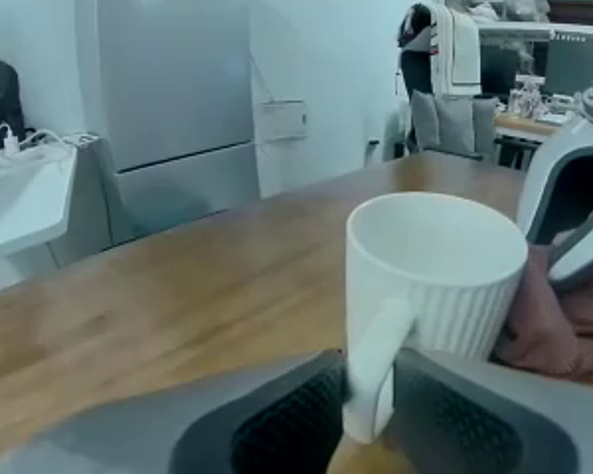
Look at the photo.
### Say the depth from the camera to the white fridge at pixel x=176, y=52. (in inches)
32.4 inches

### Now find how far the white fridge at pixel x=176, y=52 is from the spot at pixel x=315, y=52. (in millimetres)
912 millimetres

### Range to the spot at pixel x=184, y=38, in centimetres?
81.6 centimetres

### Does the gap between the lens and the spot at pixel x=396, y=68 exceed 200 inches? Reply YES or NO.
NO

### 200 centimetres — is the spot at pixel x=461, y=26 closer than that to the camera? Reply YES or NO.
YES

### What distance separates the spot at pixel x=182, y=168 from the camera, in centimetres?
100.4 centimetres

